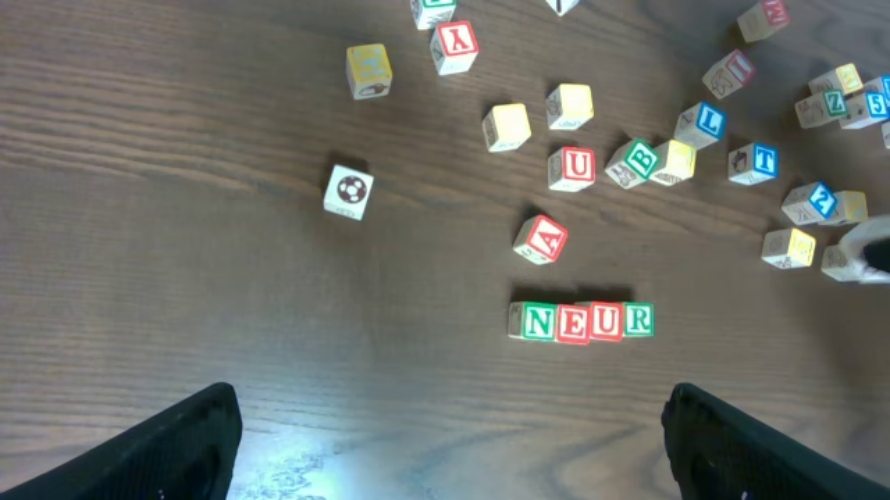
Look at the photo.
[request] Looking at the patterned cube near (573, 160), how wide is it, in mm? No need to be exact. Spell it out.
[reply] Thirty-nine millimetres
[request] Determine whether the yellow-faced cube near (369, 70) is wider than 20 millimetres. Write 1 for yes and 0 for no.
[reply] 1
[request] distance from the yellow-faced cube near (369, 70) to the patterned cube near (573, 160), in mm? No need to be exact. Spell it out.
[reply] One hundred eighty-five millimetres
